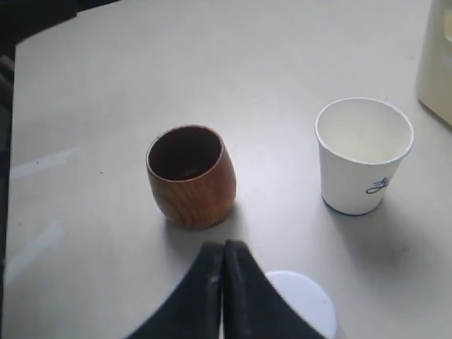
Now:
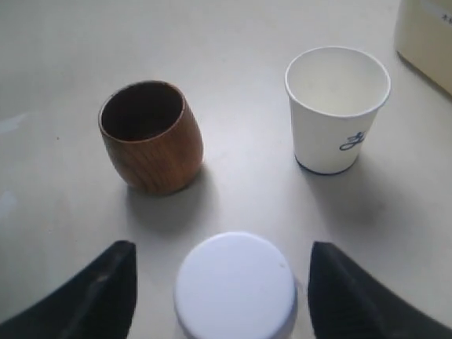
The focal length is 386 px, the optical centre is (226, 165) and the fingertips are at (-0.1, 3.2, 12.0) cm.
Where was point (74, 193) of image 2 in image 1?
[117, 224]
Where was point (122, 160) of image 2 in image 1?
[165, 197]
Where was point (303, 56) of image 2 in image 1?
[331, 107]
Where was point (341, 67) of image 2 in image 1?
[367, 117]
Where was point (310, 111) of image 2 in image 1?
[339, 157]
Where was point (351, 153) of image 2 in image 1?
[376, 196]
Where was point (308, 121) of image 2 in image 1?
[337, 167]
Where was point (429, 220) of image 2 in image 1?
out of view
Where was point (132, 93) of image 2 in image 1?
[175, 137]
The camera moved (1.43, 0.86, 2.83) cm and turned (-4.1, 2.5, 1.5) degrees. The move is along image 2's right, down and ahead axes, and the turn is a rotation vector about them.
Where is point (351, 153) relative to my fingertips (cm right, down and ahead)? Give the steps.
Same point in image 1: (376, 196)
Lens distortion: small
With the camera's turn undone = (376, 196) rotated by (4.1, -2.5, -1.5) degrees = (357, 164)
Shift in y = 164 - 153 = 11 px
Pixels from centre = 164 - 165 = -1 px
Depth = (focal length * move down - pixels from centre * move ahead) / shift = (386 * 0.86 - (-1) * 2.83) / 11 = (331.96 - (-2.83)) / 11 = 334.79 / 11 = 30.4 cm
Right of the camera = (x - centre x) * depth / focal length = (351 - 226) * 30.4 / 386 = 9.8 cm
Down from the camera = (y - centre y) * depth / focal length = (153 - 165) * 30.4 / 386 = -0.9 cm
Offset = (right, down, depth) - fingertips = (9.8, -0.9, 30.4) - (-0.1, 3.2, 12.0) = (9.9, -4.1, 18.4) cm
Between the fingers? no
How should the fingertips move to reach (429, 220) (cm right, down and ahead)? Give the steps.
Same point in image 1: out of view, so can't triangulate
Estimated depth: about 29.1 cm
Right of the camera: about 15.1 cm
Down from the camera: about 4.1 cm
Offset = (right, down, depth) - fingertips = (15.1, 4.1, 29.1) - (-0.1, 3.2, 12.0) = (15.2, 0.9, 17.1) cm
Between the fingers? no
